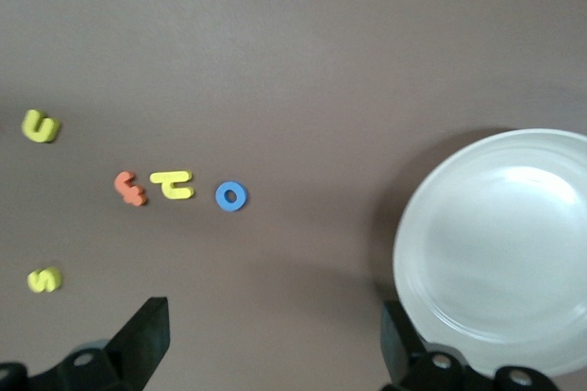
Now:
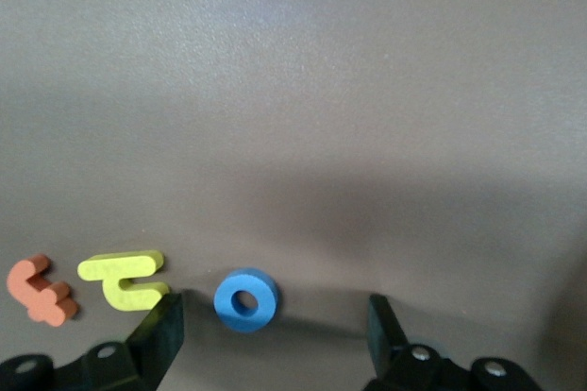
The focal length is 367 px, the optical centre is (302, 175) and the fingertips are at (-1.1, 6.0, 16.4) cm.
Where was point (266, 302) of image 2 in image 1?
[240, 196]
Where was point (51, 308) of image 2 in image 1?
[135, 196]
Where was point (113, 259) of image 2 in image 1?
[168, 172]
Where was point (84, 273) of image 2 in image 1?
[153, 179]
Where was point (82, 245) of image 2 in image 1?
[152, 165]
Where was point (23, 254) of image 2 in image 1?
[122, 169]
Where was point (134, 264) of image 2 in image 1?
[178, 175]
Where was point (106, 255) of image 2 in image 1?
[164, 170]
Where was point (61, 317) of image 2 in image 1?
[140, 201]
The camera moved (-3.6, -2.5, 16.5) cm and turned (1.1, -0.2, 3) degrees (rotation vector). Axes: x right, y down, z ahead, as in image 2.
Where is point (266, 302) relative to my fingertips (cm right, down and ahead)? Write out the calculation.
Same point in image 1: (240, 196)
Lens distortion: small
With the camera's turn undone = (240, 196) rotated by (-1.1, 0.2, -3) degrees = (243, 206)
Disparity in y = 206 - 302 = -96 px
Pixels from centre = 206 - 175 = 31 px
Depth = (focal length * move down - pixels from centre * move ahead) / disparity = (367 * (-2.5) - 31 * 16.5) / (-96) = (-917.5 - 511.5) / (-96) = -1429 / (-96) = 14.9 cm
Right of the camera = (x - centre x) * depth / focal length = (266 - 302) * 14.9 / 367 = -1.5 cm
Down from the camera = (y - centre y) * depth / focal length = (302 - 175) * 14.9 / 367 = 5.2 cm
From the fingertips = (right, down, depth) - fingertips = (-1.5, 5.2, 14.9) - (-1.1, 6.0, 16.4) = (-0.4, -0.8, -1.5) cm
Would closing now pinch that exact spot? yes
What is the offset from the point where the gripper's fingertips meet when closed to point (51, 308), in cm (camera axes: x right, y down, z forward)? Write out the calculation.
Same point in image 1: (135, 196)
Lens distortion: small
With the camera's turn undone = (135, 196) rotated by (-1.1, 0.2, -3) degrees = (138, 212)
Disparity in y = 212 - 308 = -96 px
Pixels from centre = 212 - 175 = 37 px
Depth = (focal length * move down - pixels from centre * move ahead) / disparity = (367 * (-2.5) - 37 * 16.5) / (-96) = (-917.5 - 610.5) / (-96) = -1528 / (-96) = 15.9 cm
Right of the camera ≈ -11.0 cm
Down from the camera ≈ 5.9 cm
From the fingertips = (right, down, depth) - fingertips = (-11.0, 5.9, 15.9) - (-1.1, 6.0, 16.4) = (-9.9, -0.1, -0.5) cm
Would closing now pinch that exact spot? no
